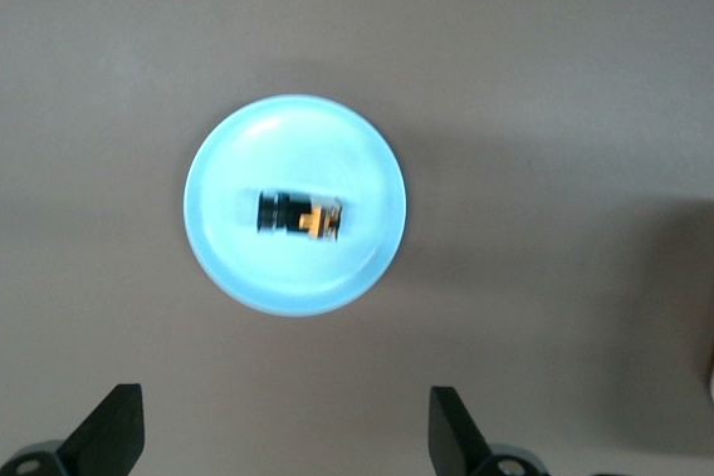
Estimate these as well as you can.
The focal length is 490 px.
Operator: Looking at the light blue plate at (308,145), how wide is it?
(a) 0.123 m
(b) 0.082 m
(c) 0.185 m
(d) 0.055 m
Robot: c
Operator: i need the depth for the light blue plate at (308,145)
(a) 0.406 m
(b) 0.091 m
(c) 0.043 m
(d) 0.193 m
Robot: a
